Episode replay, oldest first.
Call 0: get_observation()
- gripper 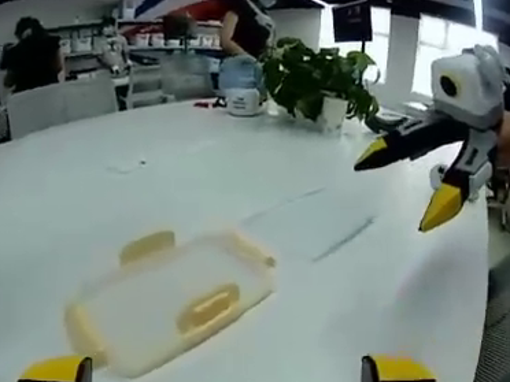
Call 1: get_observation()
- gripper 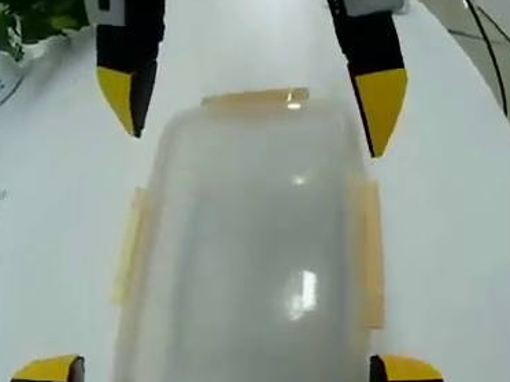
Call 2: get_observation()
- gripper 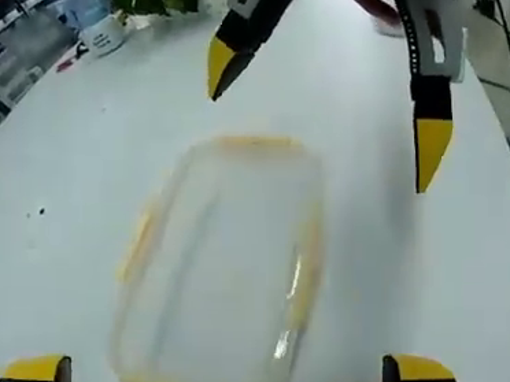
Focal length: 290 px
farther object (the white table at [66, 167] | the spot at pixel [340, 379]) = The white table at [66, 167]
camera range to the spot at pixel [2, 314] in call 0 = 17.8cm
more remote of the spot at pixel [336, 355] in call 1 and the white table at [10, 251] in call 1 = The white table at [10, 251] in call 1
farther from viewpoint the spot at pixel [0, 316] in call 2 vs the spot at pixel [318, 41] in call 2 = The spot at pixel [318, 41] in call 2
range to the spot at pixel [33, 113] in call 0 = 78.7cm
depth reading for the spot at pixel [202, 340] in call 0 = 20.0cm
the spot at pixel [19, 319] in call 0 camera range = 18.0cm
